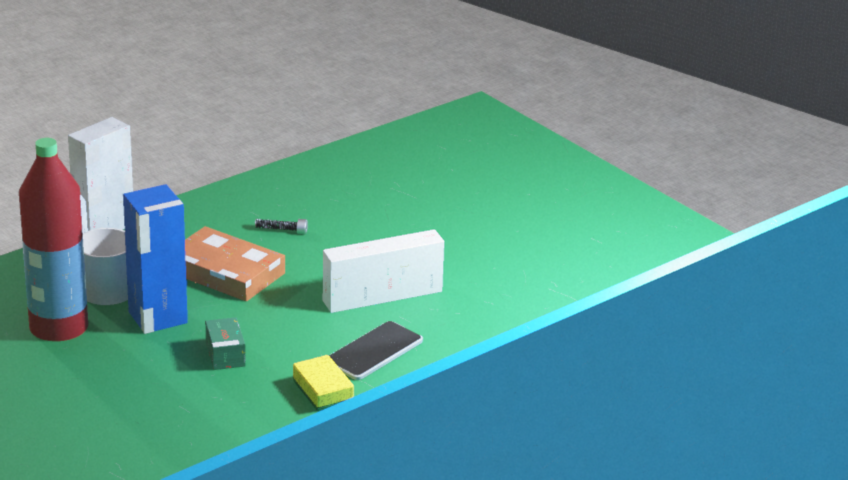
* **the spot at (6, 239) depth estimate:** 15.4 feet.
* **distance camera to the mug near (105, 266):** 10.5 feet.
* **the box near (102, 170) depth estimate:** 11.0 feet.
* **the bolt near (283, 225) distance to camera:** 11.2 feet.
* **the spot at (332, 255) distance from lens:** 10.5 feet.
